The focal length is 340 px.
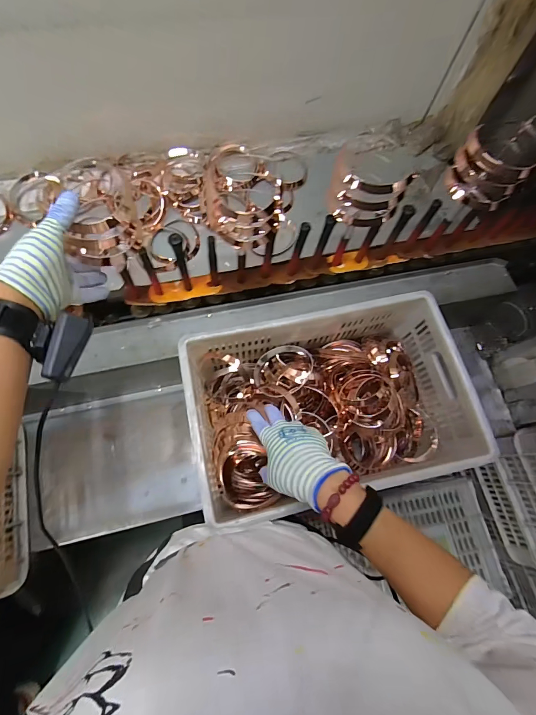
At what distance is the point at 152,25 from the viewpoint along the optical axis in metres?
0.732

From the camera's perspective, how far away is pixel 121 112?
79.1 cm

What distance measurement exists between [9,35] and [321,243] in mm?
725

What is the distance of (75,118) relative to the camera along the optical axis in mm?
764

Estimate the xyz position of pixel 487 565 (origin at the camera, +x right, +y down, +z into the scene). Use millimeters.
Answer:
(529, 499, 829)

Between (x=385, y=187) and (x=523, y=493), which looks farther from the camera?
(x=523, y=493)

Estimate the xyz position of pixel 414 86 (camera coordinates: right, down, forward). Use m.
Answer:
(0.322, -0.596, 0.759)

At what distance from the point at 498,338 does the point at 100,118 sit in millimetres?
1102

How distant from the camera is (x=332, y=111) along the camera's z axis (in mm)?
798

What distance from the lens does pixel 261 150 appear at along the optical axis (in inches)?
33.20

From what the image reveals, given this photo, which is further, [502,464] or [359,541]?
[502,464]

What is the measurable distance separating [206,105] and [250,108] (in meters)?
0.103

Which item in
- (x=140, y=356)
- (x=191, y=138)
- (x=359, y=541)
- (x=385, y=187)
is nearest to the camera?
(x=359, y=541)

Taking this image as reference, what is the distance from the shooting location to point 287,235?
74.9 centimetres

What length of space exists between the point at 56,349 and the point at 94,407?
49.2 cm

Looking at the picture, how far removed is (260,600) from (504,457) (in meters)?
0.836

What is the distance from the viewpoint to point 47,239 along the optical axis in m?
0.365

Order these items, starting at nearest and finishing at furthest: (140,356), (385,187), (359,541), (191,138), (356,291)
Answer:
(359,541) < (385,187) < (140,356) < (356,291) < (191,138)

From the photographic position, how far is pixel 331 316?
0.642m

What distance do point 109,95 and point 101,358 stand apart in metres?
0.604

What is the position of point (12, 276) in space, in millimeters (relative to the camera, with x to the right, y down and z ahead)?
(-246, -78, 331)

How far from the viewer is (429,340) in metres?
0.648

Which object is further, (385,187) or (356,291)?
(356,291)
